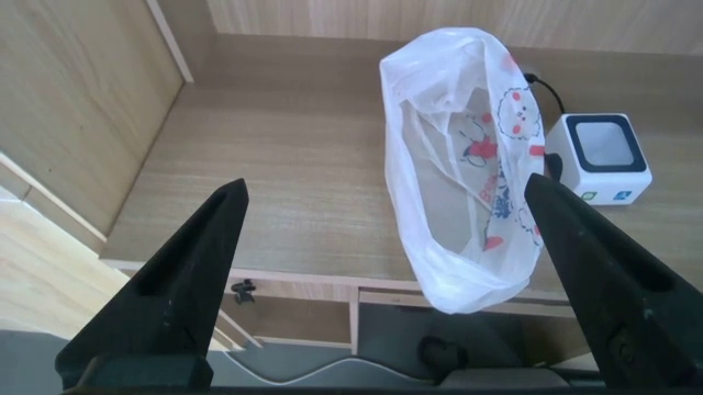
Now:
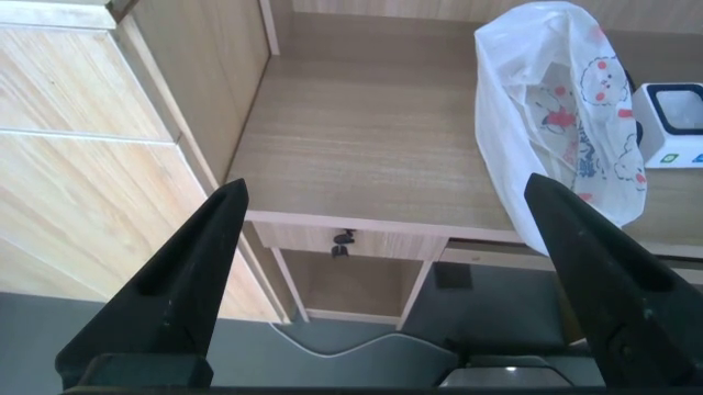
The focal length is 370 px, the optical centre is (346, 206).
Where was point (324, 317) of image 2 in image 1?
[278, 342]
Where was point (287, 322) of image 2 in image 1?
[238, 348]
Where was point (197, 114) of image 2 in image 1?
[54, 165]
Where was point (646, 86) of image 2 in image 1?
[566, 117]
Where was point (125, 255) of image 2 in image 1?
[36, 295]
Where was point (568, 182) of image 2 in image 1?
[483, 222]
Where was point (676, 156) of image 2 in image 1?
[594, 194]
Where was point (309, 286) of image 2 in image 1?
[257, 313]
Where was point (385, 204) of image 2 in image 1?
[279, 252]
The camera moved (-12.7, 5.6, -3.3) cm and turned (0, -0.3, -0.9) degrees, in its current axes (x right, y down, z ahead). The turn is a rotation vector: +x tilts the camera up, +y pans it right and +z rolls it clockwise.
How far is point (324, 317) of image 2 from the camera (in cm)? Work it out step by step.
Same point in image 1: (278, 342)
Lens distortion: small
Corrected for the turn = (278, 342) rotated by (0, 0.3, 0.9) degrees = (278, 341)
Shift in x = 278 - 324 = -46 px
Pixels from centre = 278 - 346 = -68 px
Depth = (focal length * move right - pixels from centre * move ahead) / shift = (370 * (-12.7) - (-68) * (-3.3)) / (-46) = (-4699 - 224.4) / (-46) = -4923.4 / (-46) = 107.0 cm
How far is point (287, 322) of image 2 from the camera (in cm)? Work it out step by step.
Same point in image 1: (238, 348)
Lens distortion: small
Corrected for the turn = (238, 348) rotated by (0, 0.3, 0.9) degrees = (238, 346)
Shift in x = 238 - 287 = -49 px
Pixels from centre = 238 - 346 = -108 px
Depth = (focal length * move right - pixels from centre * move ahead) / shift = (370 * (-12.7) - (-108) * (-3.3)) / (-49) = (-4699 - 356.4) / (-49) = -5055.4 / (-49) = 103.2 cm
